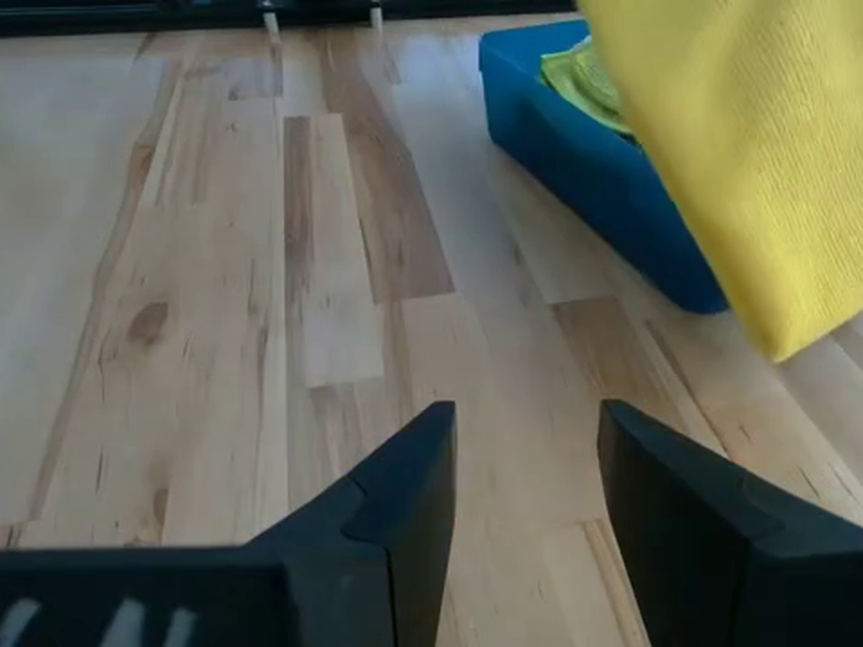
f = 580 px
vertical aim offset for the yellow towel @ [811, 162], gripper frame - 0.038 m up.
the bin @ [613, 182] relative offset (hand frame) - 0.059 m right, 0.018 m up, 0.224 m forward.
the yellow towel @ [811, 162] lateral side - Right.
